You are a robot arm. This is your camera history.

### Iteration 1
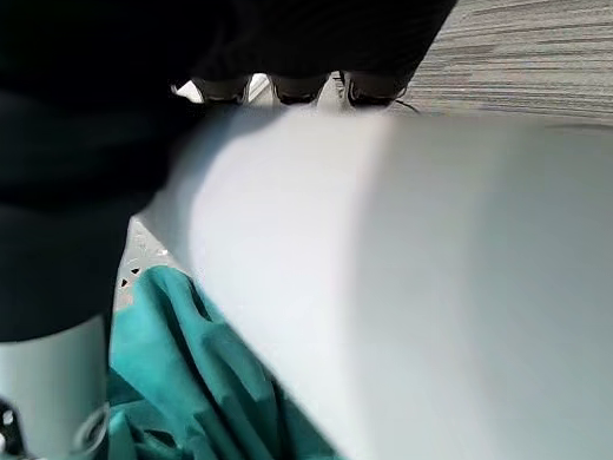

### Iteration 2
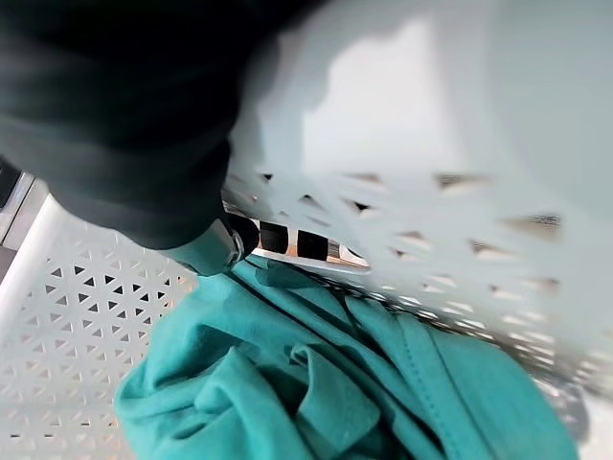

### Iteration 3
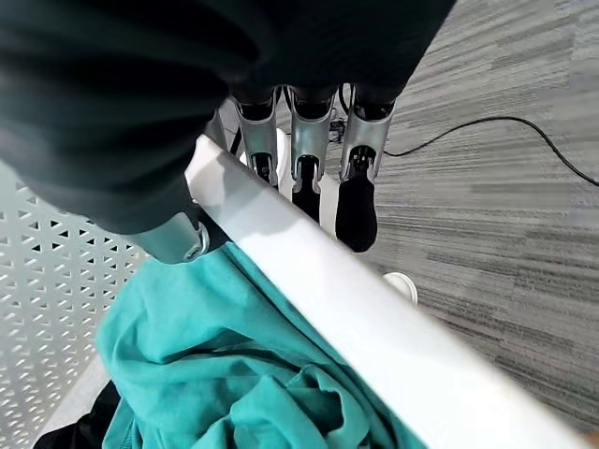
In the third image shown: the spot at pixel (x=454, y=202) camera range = 0.779 m.
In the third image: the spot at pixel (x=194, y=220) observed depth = 0.094 m.
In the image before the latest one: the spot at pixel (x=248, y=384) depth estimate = 0.103 m.
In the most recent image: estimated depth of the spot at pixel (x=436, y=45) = 0.977 m.
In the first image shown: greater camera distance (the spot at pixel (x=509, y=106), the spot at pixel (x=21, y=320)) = The spot at pixel (x=509, y=106).
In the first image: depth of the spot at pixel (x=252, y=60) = 0.073 m.
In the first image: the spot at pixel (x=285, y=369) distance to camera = 0.057 m.
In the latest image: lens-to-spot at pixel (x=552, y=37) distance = 0.700 m.
